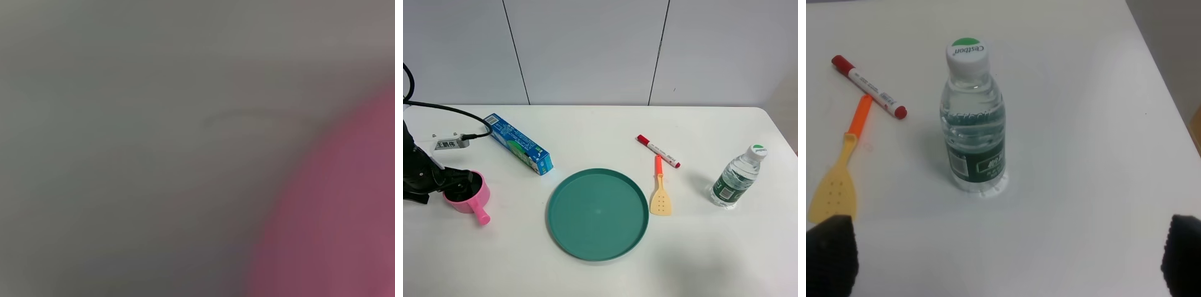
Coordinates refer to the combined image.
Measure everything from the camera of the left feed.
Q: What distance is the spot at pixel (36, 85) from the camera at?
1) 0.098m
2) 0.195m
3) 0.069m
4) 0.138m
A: 4)
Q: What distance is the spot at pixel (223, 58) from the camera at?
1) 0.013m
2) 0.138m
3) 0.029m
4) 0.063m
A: 2)
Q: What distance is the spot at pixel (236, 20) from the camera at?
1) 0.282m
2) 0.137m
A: 2)
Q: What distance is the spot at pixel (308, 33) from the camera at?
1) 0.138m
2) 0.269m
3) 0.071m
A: 1)
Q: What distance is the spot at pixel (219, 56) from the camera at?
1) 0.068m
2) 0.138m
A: 2)
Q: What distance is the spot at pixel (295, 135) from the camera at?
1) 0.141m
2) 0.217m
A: 1)
